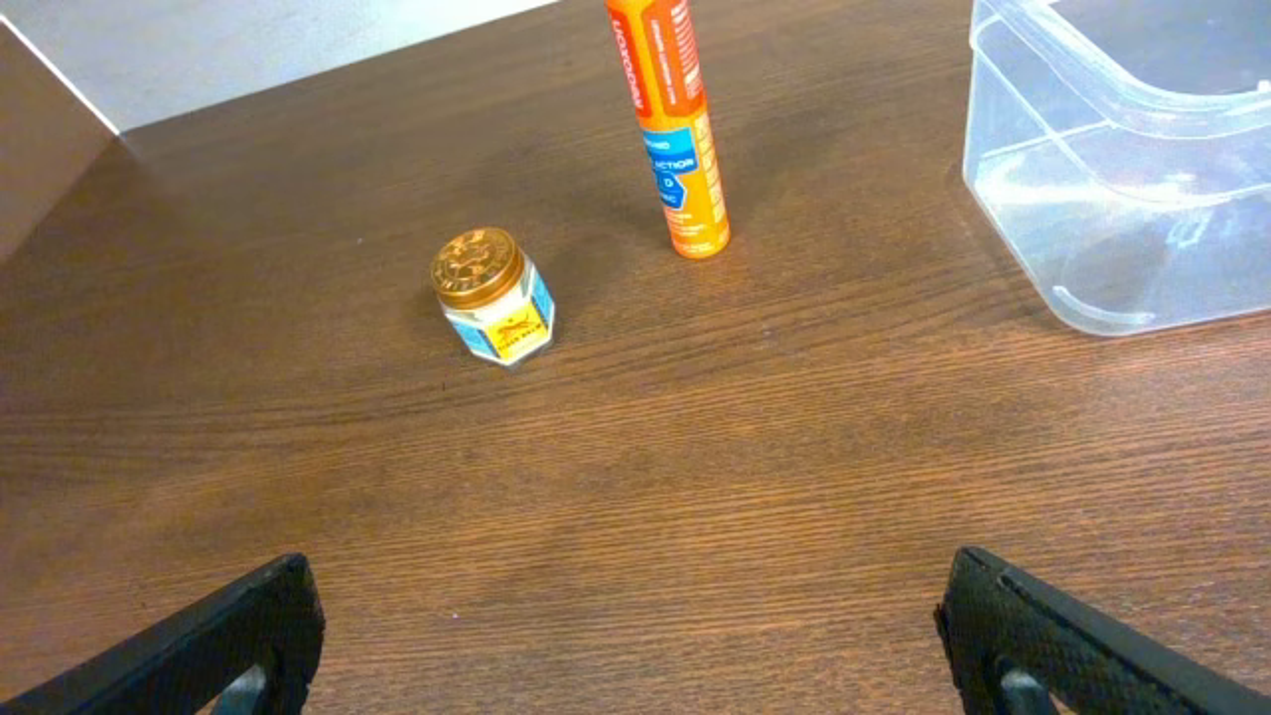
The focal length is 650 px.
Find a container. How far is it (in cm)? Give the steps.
Pixel: (668, 72)
Edges: (643, 132), (707, 117)
Apparent size = √((707 - 643)² + (132 - 117)²) = 66 px
True size ≈ 2.6 cm
Distance = focal length × true size / apparent size = 650 × 2.6 / 66 = 25.6 cm
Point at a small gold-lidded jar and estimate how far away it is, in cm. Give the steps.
Pixel: (487, 281)
Edges: (458, 235), (527, 356)
Apparent size = √((527 - 458)² + (356 - 235)²) = 139 px
True size ≈ 5.9 cm
Distance = focal length × true size / apparent size = 650 × 5.9 / 139 = 27.6 cm
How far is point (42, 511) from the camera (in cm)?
31.6
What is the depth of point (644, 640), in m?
0.205
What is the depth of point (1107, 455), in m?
0.204
